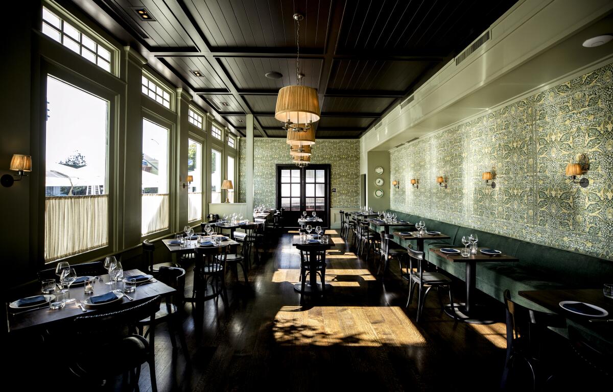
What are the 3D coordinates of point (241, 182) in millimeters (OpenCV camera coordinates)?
(-2833, -567, 12789)

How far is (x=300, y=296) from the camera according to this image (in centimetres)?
473

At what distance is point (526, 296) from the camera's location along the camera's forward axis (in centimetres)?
262

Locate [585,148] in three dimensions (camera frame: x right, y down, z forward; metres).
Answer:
(3.66, -0.63, 3.86)

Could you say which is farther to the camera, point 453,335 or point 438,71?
point 438,71

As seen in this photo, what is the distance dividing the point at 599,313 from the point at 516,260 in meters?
1.81

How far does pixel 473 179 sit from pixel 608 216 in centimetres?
279

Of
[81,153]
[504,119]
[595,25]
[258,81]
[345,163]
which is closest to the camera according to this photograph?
[595,25]

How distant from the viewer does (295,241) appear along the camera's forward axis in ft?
16.4

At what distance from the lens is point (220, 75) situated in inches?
231

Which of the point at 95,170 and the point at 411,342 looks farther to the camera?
the point at 95,170

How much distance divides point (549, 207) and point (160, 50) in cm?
661

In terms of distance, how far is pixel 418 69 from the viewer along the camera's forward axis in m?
5.60

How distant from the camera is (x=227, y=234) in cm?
964

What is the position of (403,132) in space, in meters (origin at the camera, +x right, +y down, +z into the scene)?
(2.56, -1.68, 7.79)

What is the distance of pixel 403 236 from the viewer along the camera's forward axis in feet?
18.6

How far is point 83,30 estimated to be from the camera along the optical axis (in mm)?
4008

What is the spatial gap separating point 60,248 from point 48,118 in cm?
158

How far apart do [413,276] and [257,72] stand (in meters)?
4.64

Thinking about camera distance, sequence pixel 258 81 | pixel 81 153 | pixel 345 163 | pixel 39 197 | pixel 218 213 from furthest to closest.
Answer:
pixel 345 163 → pixel 218 213 → pixel 258 81 → pixel 81 153 → pixel 39 197

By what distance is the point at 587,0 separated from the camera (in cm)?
267

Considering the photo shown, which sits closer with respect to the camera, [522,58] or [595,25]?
[595,25]

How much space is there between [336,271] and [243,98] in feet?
15.8
